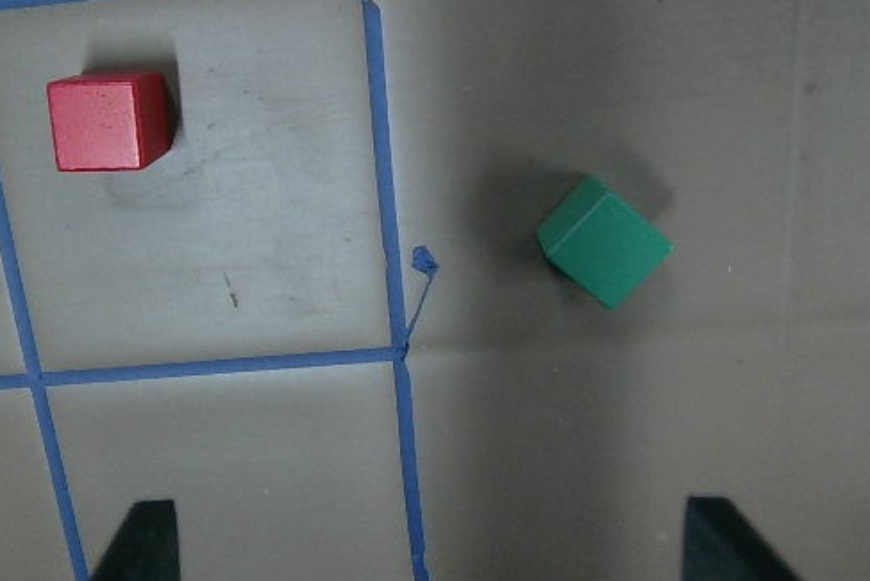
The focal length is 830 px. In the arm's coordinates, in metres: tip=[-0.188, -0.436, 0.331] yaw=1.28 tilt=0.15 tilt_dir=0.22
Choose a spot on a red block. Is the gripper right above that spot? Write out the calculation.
Red block: pixel (108, 117)
Where the gripper would land: (353, 177)
Error right in the picture ≈ -0.124 m
Error up in the picture ≈ 0.046 m
Picture right, in the arm's axes = (cos(yaw), sin(yaw)) = (cos(1.28), sin(1.28)) = (0.287, 0.958)
Picture up, in the arm's axes = (-sin(yaw), cos(yaw)) = (-0.958, 0.287)
Move = error right × picture right + error up × picture up = -0.124 × (0.287, 0.958) + 0.046 × (-0.958, 0.287) = (-0.080, -0.106) m
Target = tip + move = (-0.188, -0.436) + (-0.080, -0.106) = (-0.268, -0.542) m
Distance to move = √((-0.080)² + (-0.106)²) = 0.133 m
Lined up (within 0.02 m)? 0.133 ≥ 0.02, so no
